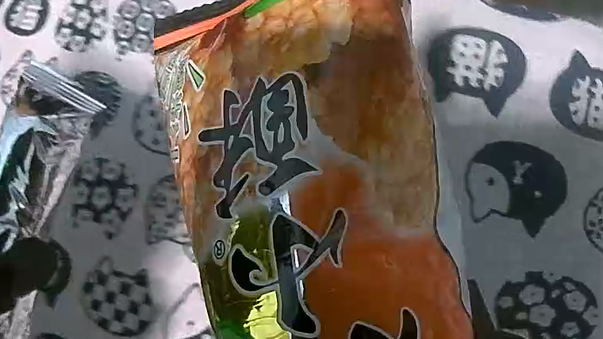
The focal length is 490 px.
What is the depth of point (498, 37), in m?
0.185
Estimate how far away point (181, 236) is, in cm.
20.2
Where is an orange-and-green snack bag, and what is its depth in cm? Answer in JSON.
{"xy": [316, 229], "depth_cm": 7.5}
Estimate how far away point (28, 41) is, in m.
0.228
